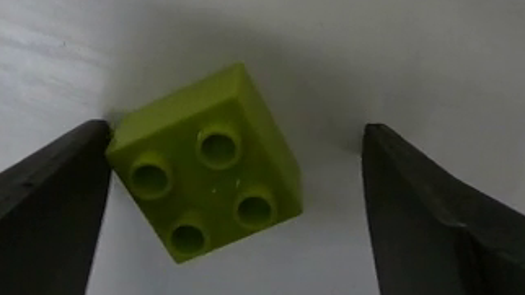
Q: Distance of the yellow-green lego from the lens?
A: 121 mm
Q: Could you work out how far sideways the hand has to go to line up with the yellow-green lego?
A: Left by 5 mm
